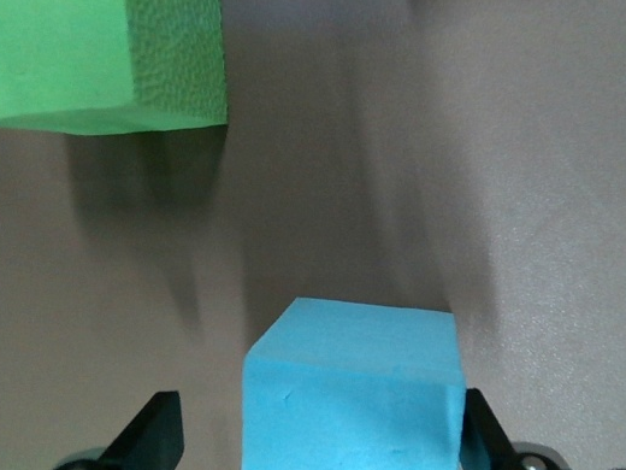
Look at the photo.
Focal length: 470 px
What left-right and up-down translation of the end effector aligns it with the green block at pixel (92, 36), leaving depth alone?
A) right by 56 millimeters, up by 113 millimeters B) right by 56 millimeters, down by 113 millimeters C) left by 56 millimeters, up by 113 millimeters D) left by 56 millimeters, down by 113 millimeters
C) left by 56 millimeters, up by 113 millimeters
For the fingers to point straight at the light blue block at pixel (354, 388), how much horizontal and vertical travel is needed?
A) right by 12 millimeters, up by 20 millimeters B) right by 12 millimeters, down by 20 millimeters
A) right by 12 millimeters, up by 20 millimeters
